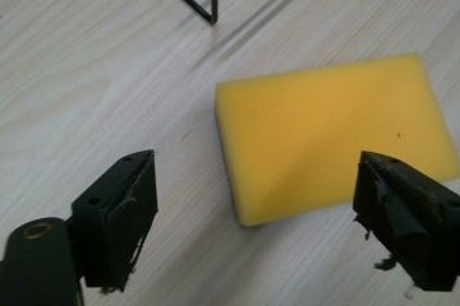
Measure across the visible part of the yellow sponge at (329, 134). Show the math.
Real size ≈ 12.3 cm
Opposite edges: (225, 156), (438, 112)
Size in the image = √((438 − 225)² + (156 − 112)²) = 217 px
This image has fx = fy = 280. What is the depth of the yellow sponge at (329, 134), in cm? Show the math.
Distance from the camera = focal length × real size / size in the image = 280 × 12.3 / 217 = 15.9 cm
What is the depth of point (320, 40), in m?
0.18
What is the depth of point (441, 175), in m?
0.15
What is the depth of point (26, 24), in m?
0.17
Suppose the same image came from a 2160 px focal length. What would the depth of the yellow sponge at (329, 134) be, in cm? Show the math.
Distance from the camera = focal length × real size / size in the image = 2160 × 12.3 / 217 = 122.4 cm
